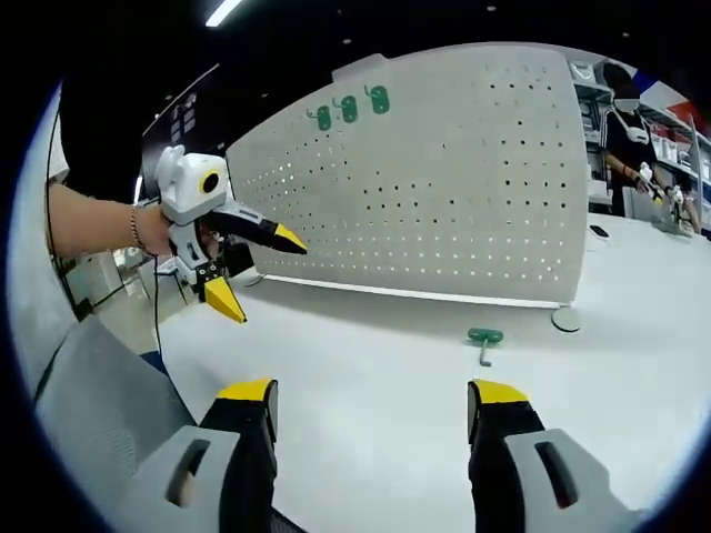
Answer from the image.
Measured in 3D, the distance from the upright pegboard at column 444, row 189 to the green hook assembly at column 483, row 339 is 19.8 cm.
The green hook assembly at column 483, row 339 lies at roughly 25.1 cm from the camera.
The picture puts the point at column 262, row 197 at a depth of 47.1 cm.
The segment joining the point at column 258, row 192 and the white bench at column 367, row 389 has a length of 46.5 cm.
